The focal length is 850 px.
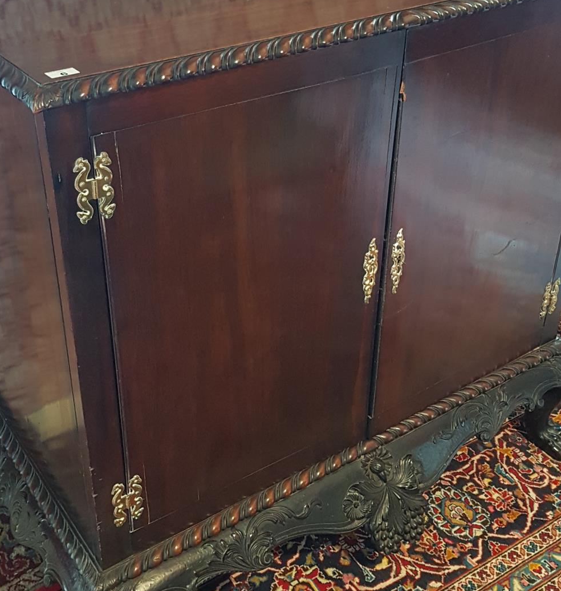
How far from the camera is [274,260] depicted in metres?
1.19

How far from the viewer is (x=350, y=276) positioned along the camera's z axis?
1.30m

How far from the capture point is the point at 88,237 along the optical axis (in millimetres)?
997

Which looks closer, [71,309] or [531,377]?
[71,309]

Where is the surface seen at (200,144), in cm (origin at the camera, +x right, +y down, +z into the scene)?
(-10, -18, 104)

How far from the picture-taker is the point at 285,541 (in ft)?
4.63

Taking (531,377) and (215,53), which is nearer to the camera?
(215,53)

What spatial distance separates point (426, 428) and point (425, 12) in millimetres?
764

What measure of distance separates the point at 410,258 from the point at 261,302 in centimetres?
29

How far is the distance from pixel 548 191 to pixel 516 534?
0.69 metres

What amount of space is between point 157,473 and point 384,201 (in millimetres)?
526

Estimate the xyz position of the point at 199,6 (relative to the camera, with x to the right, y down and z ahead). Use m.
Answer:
(-0.11, -0.40, 1.17)

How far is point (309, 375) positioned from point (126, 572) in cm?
41

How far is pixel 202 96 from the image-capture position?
1011 millimetres

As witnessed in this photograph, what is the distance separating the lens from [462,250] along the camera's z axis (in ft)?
4.73

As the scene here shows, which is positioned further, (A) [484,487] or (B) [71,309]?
(A) [484,487]

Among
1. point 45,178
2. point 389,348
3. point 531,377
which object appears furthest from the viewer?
point 531,377

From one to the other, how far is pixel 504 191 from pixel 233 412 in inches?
23.7

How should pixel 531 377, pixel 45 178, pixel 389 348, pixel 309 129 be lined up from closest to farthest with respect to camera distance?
pixel 45 178 → pixel 309 129 → pixel 389 348 → pixel 531 377

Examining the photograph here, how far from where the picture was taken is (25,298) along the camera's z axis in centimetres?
119

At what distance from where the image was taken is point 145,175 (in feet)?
3.31

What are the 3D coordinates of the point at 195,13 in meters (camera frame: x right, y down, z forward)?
(-0.11, -0.37, 1.14)

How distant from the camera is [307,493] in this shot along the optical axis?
143 centimetres
